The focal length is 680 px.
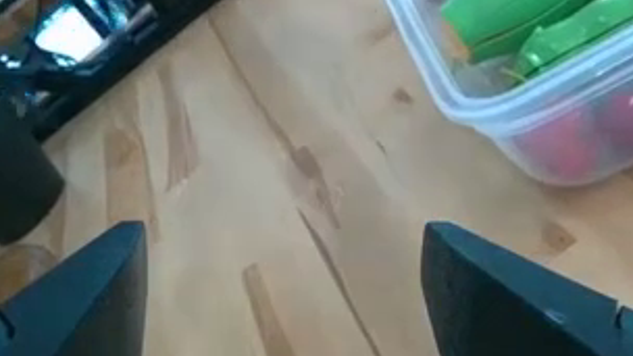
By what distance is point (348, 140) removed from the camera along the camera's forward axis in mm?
393

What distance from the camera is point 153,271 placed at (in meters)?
0.414

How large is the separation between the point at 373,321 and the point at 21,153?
1.250ft

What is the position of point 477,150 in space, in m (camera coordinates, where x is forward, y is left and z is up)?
(0.329, -0.075, 0.013)

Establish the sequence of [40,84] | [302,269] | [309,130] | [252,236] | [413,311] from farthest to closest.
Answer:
[40,84] > [309,130] > [252,236] > [302,269] > [413,311]

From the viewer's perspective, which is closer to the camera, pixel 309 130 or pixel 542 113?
pixel 542 113

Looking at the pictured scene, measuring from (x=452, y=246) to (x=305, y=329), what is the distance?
22.2 cm

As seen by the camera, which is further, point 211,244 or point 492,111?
point 211,244

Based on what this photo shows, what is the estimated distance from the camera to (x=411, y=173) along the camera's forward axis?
34.4 cm

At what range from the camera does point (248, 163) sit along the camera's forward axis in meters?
0.438

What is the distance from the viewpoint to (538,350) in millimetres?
79

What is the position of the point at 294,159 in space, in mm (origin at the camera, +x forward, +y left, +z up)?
(410, 14, 12)

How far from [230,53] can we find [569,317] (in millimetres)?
531

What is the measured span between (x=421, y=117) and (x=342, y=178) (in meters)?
0.053

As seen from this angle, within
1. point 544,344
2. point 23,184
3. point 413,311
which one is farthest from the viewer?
point 23,184

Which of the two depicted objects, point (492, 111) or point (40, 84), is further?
point (40, 84)

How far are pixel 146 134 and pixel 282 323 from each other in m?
0.295

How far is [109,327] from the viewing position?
0.079m

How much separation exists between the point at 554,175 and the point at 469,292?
0.628 ft

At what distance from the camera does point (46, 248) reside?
0.505 meters

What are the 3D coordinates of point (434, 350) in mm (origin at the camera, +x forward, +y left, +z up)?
(268, -44, -65)

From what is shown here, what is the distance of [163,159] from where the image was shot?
0.511 meters

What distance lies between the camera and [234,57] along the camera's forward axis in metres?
0.573
